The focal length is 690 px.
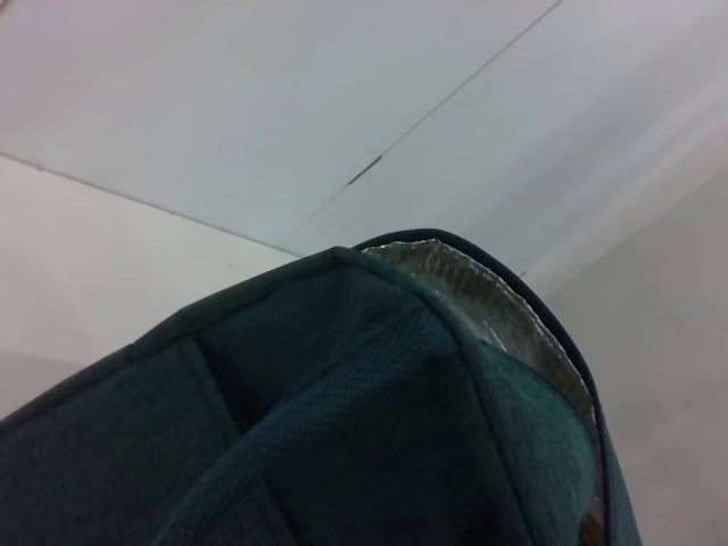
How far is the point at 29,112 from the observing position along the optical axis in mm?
411

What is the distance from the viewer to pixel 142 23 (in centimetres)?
40.1

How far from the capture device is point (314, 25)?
18.76 inches

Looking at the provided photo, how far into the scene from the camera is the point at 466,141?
29.42 inches

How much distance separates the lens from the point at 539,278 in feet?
4.87

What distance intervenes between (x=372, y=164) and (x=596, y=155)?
0.47 metres

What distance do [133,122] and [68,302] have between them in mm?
137

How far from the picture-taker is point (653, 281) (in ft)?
5.40

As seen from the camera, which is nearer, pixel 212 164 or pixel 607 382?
pixel 212 164

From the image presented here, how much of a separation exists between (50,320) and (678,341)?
1569 mm

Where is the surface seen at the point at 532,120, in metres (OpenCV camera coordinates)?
(0.200, -0.179, 0.792)

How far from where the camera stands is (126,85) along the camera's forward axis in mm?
433

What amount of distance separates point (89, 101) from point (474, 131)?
0.43m

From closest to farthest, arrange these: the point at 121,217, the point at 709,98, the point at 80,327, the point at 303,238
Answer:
the point at 80,327
the point at 121,217
the point at 303,238
the point at 709,98

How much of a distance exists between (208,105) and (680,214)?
1427 mm

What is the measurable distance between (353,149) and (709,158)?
1.03m

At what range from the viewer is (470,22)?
0.57 meters

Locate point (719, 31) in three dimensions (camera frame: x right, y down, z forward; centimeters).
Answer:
(45.1, -30.6, 86.8)

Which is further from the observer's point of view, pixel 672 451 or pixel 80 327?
pixel 672 451

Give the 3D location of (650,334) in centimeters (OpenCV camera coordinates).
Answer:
(69.2, 13.8, 164.9)

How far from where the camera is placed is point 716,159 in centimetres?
143.4

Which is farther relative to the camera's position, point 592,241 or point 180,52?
point 592,241

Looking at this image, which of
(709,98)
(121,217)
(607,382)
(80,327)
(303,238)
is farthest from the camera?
(607,382)
